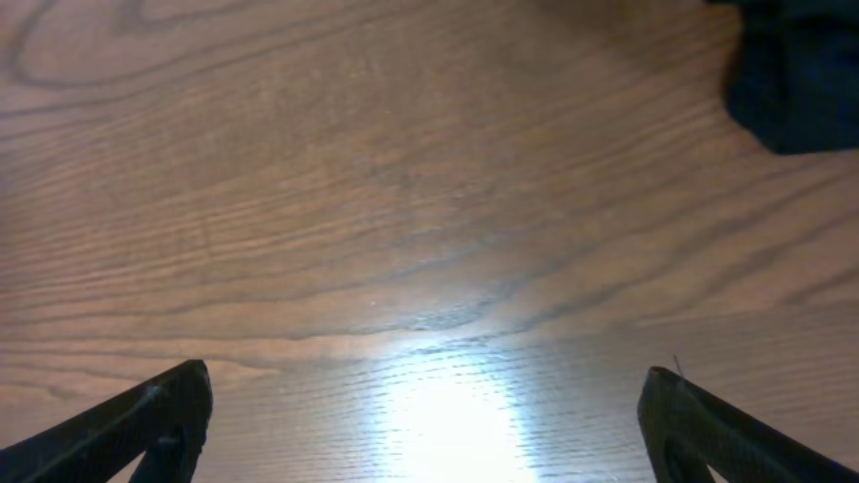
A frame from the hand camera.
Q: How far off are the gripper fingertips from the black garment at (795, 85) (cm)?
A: Around 20.3 centimeters.
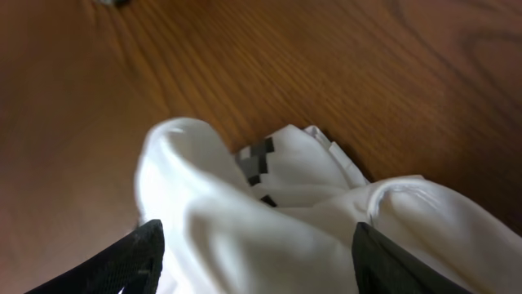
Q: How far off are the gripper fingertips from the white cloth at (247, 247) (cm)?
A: Around 9.8 centimeters.
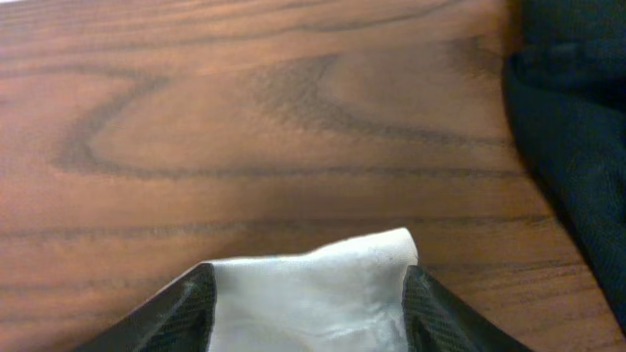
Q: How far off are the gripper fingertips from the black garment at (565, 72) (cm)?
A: Around 11.2 centimeters.
